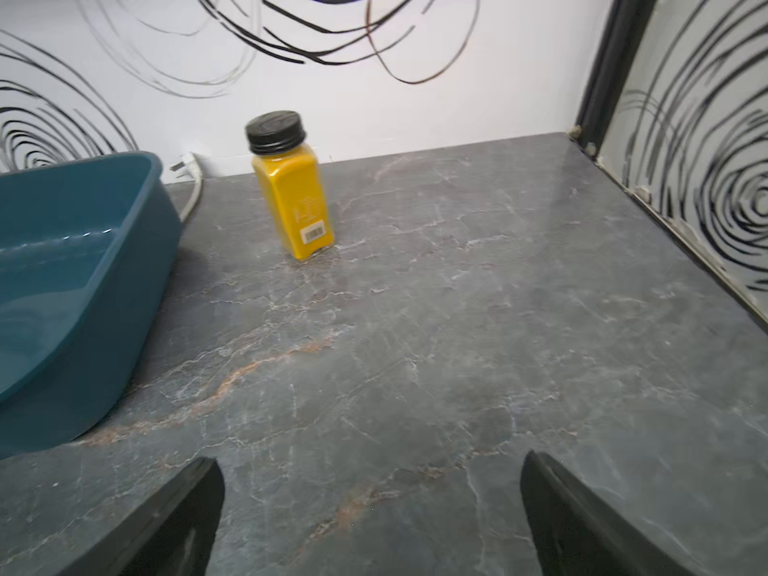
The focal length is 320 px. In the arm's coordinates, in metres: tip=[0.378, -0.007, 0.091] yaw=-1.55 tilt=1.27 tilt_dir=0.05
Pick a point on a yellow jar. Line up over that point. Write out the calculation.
Yellow jar: pixel (286, 159)
Going straight down, the gripper lands at: (393, 537)
Offset right in the image ≈ -0.063 m
Offset up in the image ≈ 0.197 m
Image right, in the arm's axes = (cos(yaw), sin(yaw)) = (cos(-1.55), sin(-1.55)) = (0.021, -1.000)
Image up, in the arm's axes = (-sin(yaw), cos(yaw)) = (1.000, 0.021)
Move = offset right · image right + offset up · image up = -0.063 · (0.021, -1.000) + 0.197 · (1.000, 0.021) = (0.196, 0.067) m
New position = tip + move = (0.378, -0.007) + (0.196, 0.067) = (0.574, 0.060) m
Distance to move = √(0.196² + 0.067²) = 0.207 m
Lined up to begin with (within 0.02 m)? 0.207 ≥ 0.02, so no
